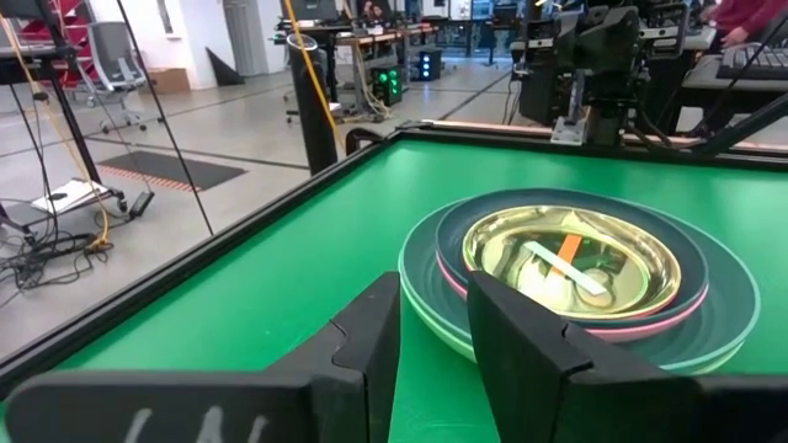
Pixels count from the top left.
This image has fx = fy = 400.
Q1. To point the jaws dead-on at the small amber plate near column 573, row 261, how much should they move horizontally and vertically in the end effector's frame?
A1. Right 5.3 inches, then down 3.3 inches

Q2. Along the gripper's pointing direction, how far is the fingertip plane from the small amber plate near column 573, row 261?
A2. Approximately 8.0 inches

